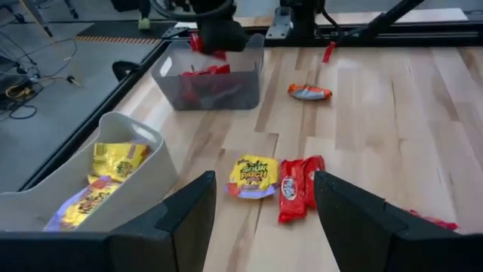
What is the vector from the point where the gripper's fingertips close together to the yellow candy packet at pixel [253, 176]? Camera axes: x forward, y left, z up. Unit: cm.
(22.8, -0.4, -3.3)
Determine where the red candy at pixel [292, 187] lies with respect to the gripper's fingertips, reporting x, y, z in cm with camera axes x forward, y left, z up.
(20.7, -5.3, -4.5)
